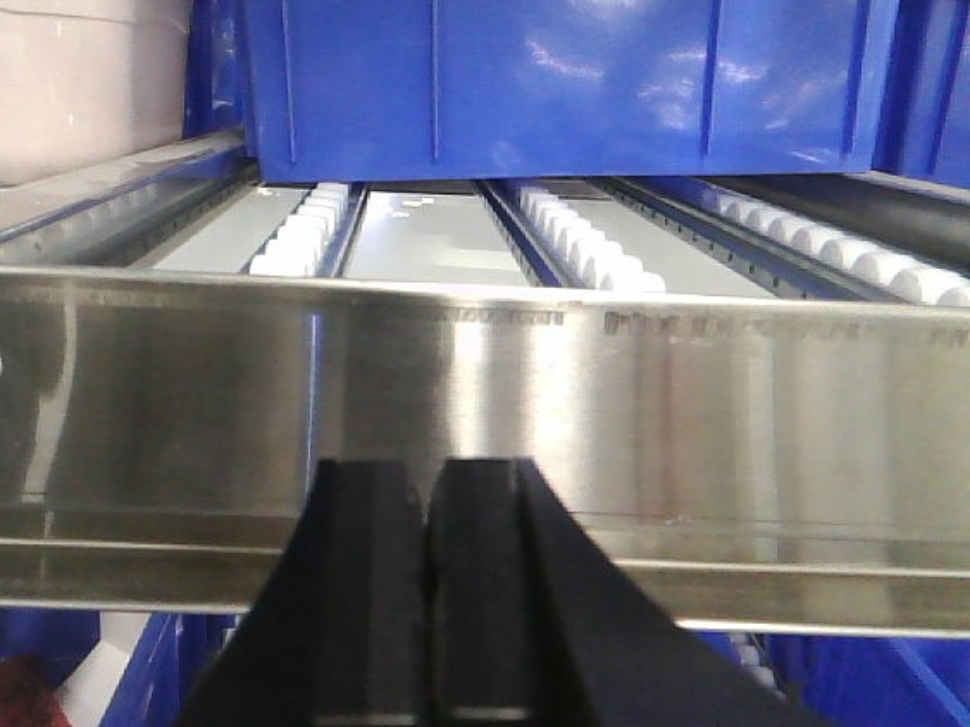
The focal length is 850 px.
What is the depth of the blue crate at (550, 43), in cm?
56.5
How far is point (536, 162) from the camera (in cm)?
60.0
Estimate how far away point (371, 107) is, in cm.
58.6
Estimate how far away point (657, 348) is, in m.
0.214
